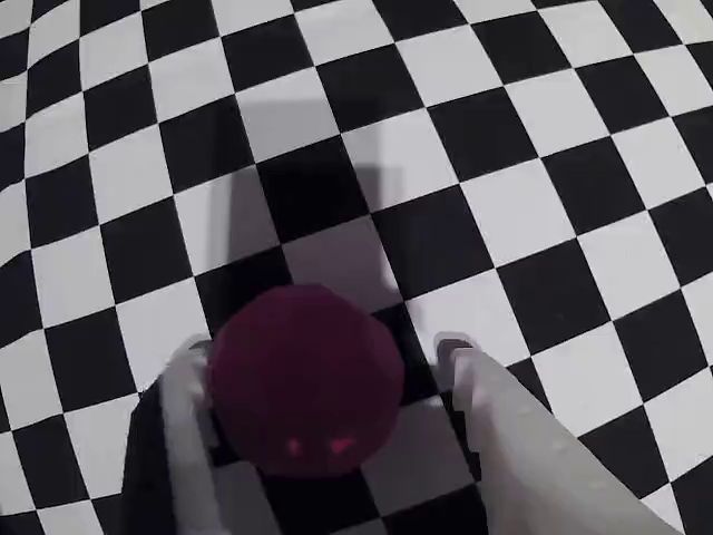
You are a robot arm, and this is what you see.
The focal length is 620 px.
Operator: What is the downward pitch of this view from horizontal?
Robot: 75 deg
